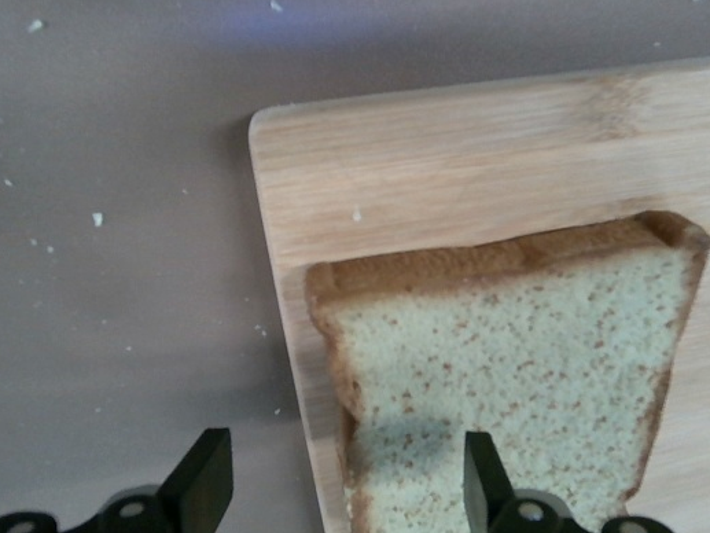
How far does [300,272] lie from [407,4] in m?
0.077

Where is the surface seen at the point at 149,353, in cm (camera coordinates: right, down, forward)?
(-6.4, 2.7, 16.9)

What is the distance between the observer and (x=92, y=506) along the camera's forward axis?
19.3 centimetres

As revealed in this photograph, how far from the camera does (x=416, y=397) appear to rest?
0.500ft

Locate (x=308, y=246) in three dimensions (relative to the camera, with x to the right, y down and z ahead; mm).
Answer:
(-13, -6, 148)

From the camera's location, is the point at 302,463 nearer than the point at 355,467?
No

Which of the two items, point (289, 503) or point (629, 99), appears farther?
point (289, 503)

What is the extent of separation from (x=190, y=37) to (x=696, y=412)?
0.224m

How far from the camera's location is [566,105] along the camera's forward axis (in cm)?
14.0

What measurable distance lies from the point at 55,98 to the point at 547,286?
5.33 inches

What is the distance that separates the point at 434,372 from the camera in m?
0.150

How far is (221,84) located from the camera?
0.138 m

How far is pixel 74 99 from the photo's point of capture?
0.440 ft

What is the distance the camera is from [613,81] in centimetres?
14.0

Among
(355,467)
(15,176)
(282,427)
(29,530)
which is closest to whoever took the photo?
(29,530)

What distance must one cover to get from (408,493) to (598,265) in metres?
0.093

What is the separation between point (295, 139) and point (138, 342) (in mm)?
82

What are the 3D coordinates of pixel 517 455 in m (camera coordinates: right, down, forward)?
(0.053, 0.062, 0.172)

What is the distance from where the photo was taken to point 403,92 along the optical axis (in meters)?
0.145

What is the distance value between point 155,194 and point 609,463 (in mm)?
172

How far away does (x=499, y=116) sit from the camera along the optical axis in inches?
5.47

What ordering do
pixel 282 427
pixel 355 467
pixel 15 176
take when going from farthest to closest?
pixel 282 427 → pixel 355 467 → pixel 15 176

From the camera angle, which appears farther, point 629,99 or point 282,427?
point 282,427
